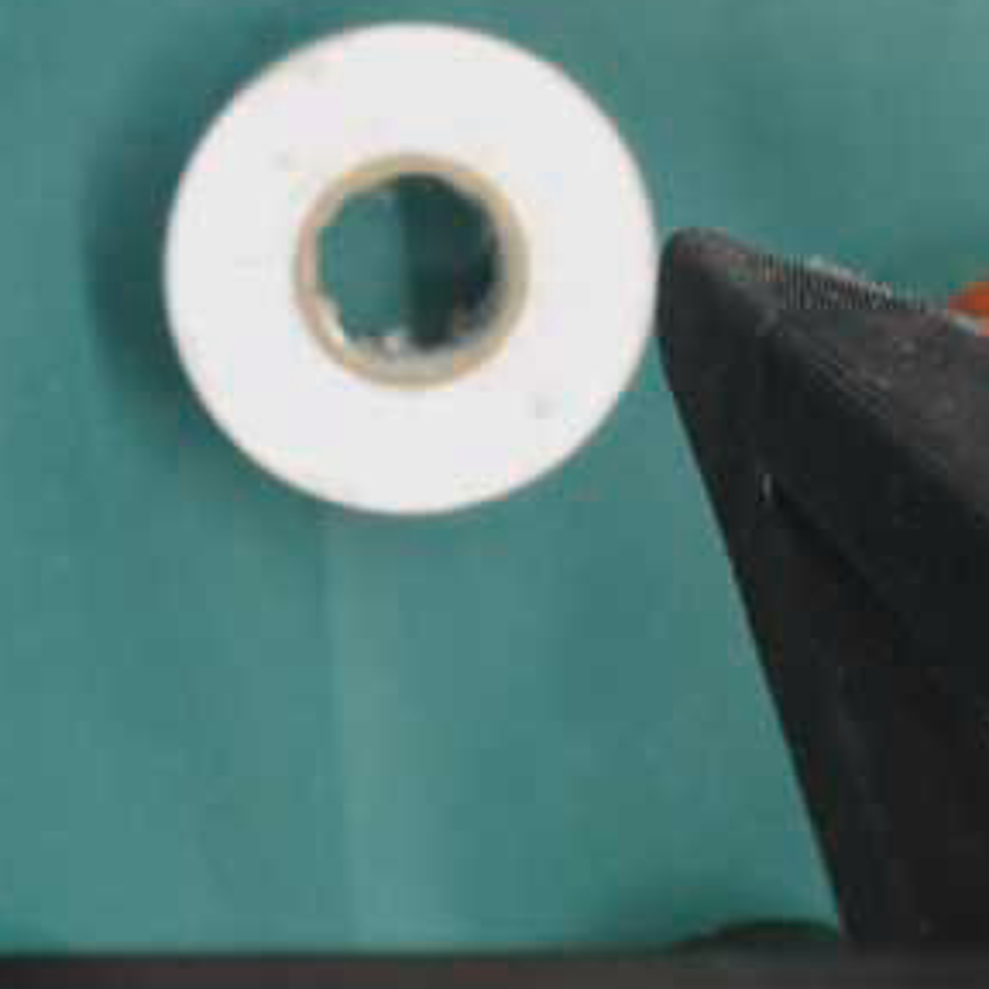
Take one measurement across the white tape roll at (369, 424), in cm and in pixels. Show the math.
Real size ~ 7.5 cm
Opposite edges: (393, 513), (428, 30)
Size in the image = sqrt((428 - 393)**2 + (513 - 30)**2) = 484 px
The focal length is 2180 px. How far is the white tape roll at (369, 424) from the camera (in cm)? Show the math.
Depth = focal length * real size / size in the image = 2180 * 7.5 / 484 = 33.8 cm
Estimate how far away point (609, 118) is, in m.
0.358
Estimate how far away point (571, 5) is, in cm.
35.5
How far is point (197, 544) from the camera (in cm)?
36.1
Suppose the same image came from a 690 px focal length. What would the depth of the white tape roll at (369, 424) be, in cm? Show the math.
Depth = focal length * real size / size in the image = 690 * 7.5 / 484 = 10.7 cm
